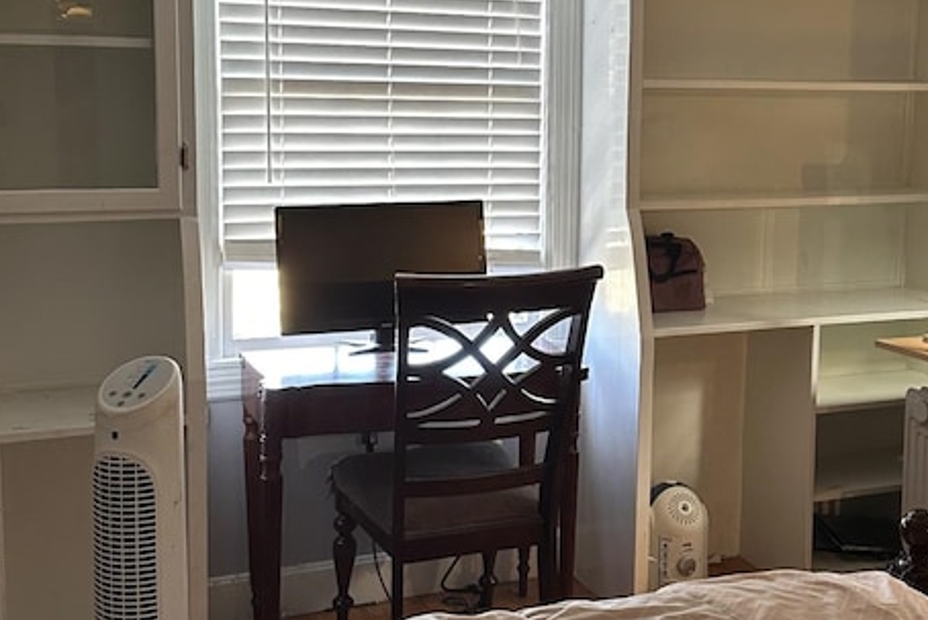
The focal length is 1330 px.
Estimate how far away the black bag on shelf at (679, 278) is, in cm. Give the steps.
Edges: (671, 232), (671, 314)
Real size ≈ 22.0 cm
Size in pixels = 314 - 232 = 82 px
Depth = focal length × real size / size in pixels = 1330 × 22.0 / 82 = 356.8 cm
